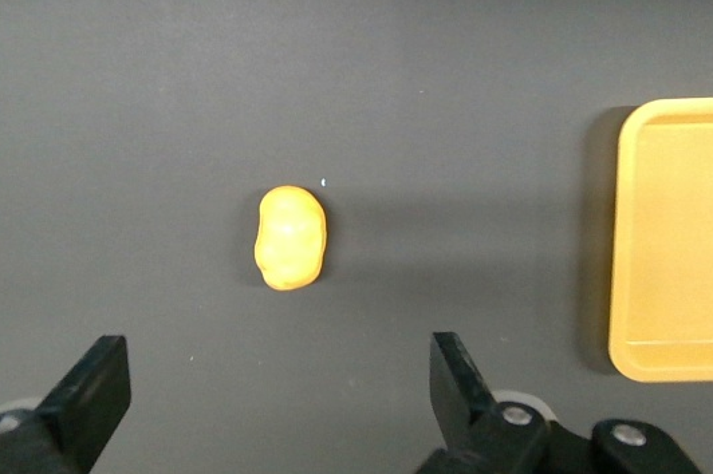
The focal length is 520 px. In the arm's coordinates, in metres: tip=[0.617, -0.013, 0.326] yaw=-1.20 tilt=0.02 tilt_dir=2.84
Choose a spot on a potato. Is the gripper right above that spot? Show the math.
Potato: at (291, 237)
Where the gripper would land: (306, 208)
Error right in the picture ≈ -0.014 m
Error up in the picture ≈ -0.025 m
Picture right, in the arm's axes = (cos(yaw), sin(yaw)) = (cos(-1.20), sin(-1.20)) = (0.362, -0.932)
Picture up, in the arm's axes = (-sin(yaw), cos(yaw)) = (0.932, 0.362)
Move = error right × picture right + error up × picture up = -0.014 × (0.362, -0.932) + (-0.025) × (0.932, 0.362) = (-0.028, 0.004) m
New position = tip + move = (0.617, -0.013) + (-0.028, 0.004) = (0.589, -0.009) m
Distance to move = √((-0.028)² + 0.004²) = 0.028 m
Lined up (within 0.02 m)? 0.028 ≥ 0.02, so no
